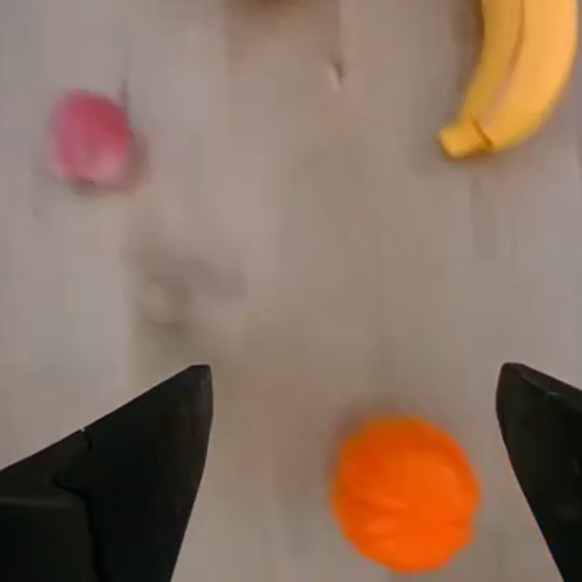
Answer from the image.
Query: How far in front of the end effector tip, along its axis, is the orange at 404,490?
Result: roughly 3.6 cm
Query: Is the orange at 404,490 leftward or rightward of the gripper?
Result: right
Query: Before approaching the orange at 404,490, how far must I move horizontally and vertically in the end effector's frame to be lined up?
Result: right: 2.5 cm; down: 5.7 cm
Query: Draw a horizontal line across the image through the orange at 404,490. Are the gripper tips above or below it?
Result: above
